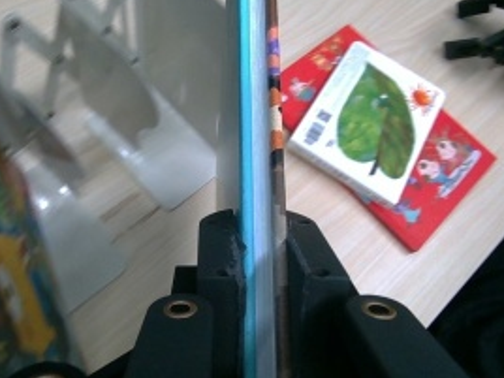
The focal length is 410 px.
distance camera the book at (360, 134)
Report lengths in cm. Digits only.
Answer:
44.2
Is the book at (360, 134)'s width bigger than 26 centimeters?
Answer:
No.
